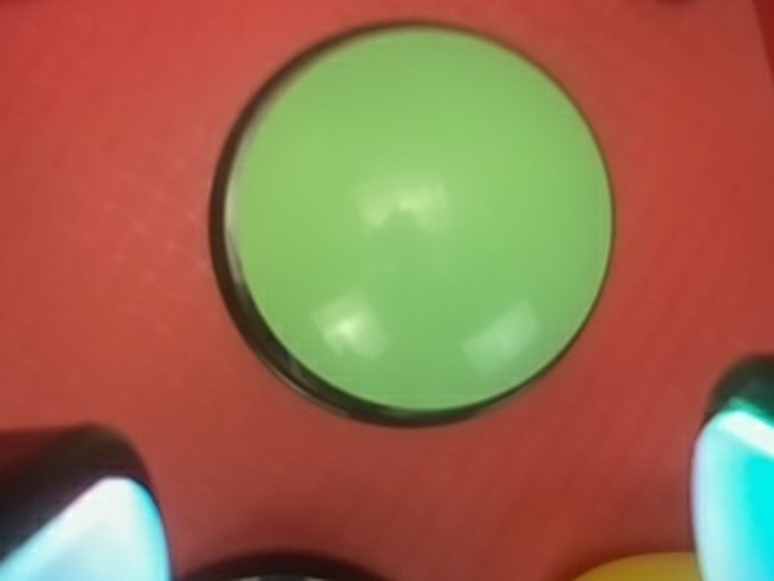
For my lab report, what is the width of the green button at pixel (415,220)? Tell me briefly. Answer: About 7.1 centimeters across.
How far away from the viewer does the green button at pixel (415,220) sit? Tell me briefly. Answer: 12.8 centimeters, roughly.
